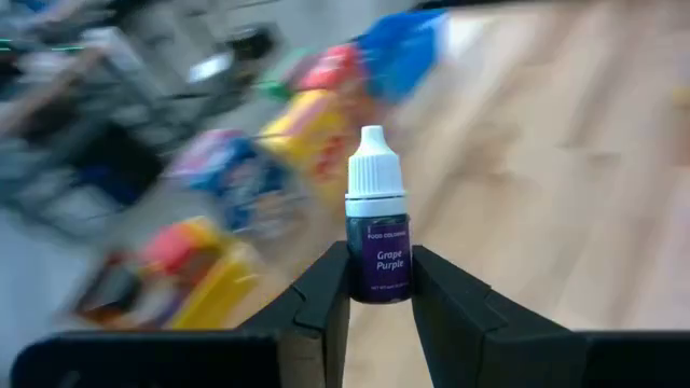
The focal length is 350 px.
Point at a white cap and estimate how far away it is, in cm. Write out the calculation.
Position in the image: (374, 195)
Opposite edges: (348, 172), (400, 169)
Size in pixels = √((400 - 348)² + (172 - 169)²) = 52 px
Physical size ≈ 1.5 cm
Distance = focal length · physical size / size in pixels = 350 · 1.5 / 52 = 10.1 cm
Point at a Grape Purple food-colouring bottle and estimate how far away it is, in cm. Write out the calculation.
Position in the image: (380, 247)
Opposite edges: (371, 126), (382, 303)
Size in pixels = √((382 - 371)² + (303 - 126)²) = 177 px
Physical size ≈ 5.0 cm
Distance = focal length · physical size / size in pixels = 350 · 5.0 / 177 = 9.9 cm
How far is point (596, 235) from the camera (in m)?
0.275
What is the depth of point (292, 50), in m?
3.084
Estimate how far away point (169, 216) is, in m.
2.244
